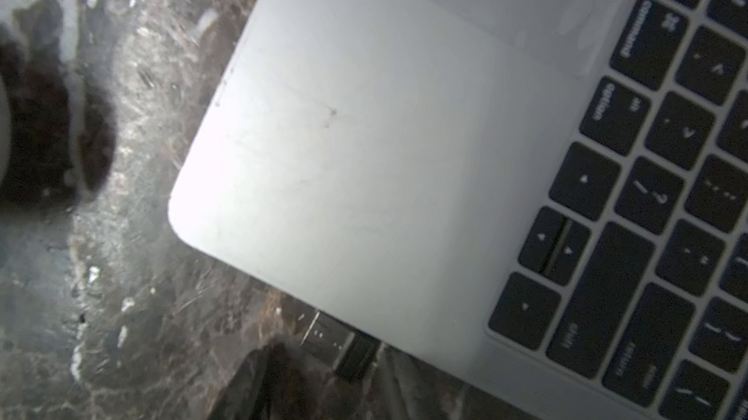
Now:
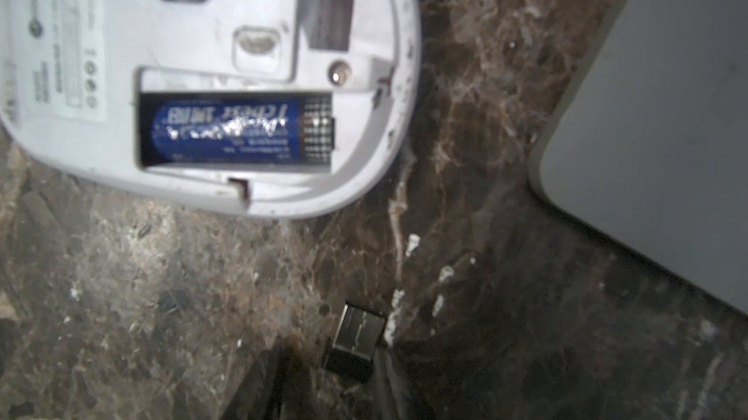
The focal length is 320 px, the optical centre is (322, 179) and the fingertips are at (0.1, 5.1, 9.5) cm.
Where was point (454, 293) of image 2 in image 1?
[137, 324]
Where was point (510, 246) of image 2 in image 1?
[188, 276]
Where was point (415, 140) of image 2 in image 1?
[88, 175]
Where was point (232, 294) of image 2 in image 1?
out of view
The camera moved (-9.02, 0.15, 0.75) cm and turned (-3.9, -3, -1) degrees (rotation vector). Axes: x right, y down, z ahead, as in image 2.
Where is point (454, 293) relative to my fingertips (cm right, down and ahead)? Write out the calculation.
In image 1: (137, 324)
Lens distortion: small
Without the rotation = (137, 324) rotated by (3.9, 3, 1) degrees = (161, 292)
Shift in x = 161 - 454 = -293 px
Pixels from centre = 161 - 322 = -161 px
Depth = (focal length * move right - pixels from centre * move ahead) / shift = (320 * (-9.02) - (-161) * 0.75) / (-293) = (-2886.4 - (-120.75)) / (-293) = -2765.65 / (-293) = 9.4 cm
Right of the camera: about 3.9 cm
Down from the camera: about 3.1 cm
Offset = (right, down, depth) - fingertips = (3.9, 3.1, 9.4) - (0.1, 5.1, 9.5) = (3.8, -2.0, -0.1) cm
Between the fingers? maybe
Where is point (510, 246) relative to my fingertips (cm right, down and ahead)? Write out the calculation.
In image 1: (188, 276)
Lens distortion: small
Without the rotation = (188, 276) rotated by (3.9, 3, 1) degrees = (208, 249)
Shift in x = 208 - 510 = -302 px
Pixels from centre = 208 - 322 = -114 px
Depth = (focal length * move right - pixels from centre * move ahead) / shift = (320 * (-9.02) - (-114) * 0.75) / (-302) = (-2886.4 - (-85.5)) / (-302) = -2800.9 / (-302) = 9.3 cm
Right of the camera: about 5.5 cm
Down from the camera: about 1.8 cm
Offset = (right, down, depth) - fingertips = (5.5, 1.8, 9.3) - (0.1, 5.1, 9.5) = (5.4, -3.3, -0.2) cm
Between the fingers? no
